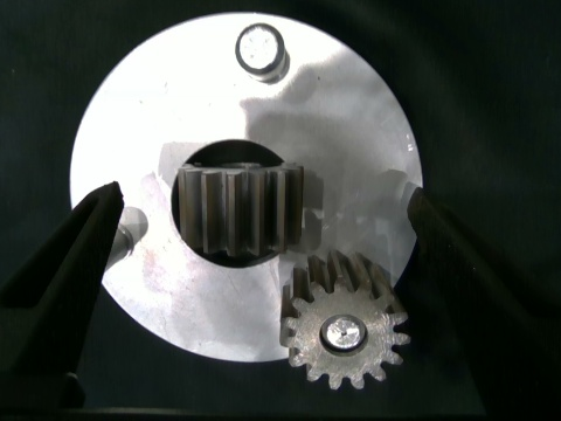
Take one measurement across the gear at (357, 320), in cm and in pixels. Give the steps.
Real span ≈ 3.7 cm
Opposite edges: (281, 320), (403, 320)
Apparent span = 403 − 281 = 122 px
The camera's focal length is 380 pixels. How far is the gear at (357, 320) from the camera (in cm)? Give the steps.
Depth = focal length × real span ÷ apparent span = 380 × 3.7 ÷ 122 = 11.5 cm
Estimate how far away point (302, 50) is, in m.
0.12
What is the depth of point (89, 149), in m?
0.14
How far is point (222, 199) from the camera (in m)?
0.11
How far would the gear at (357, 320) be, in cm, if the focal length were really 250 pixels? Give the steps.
Depth = focal length × real span ÷ apparent span = 250 × 3.7 ÷ 122 = 7.6 cm
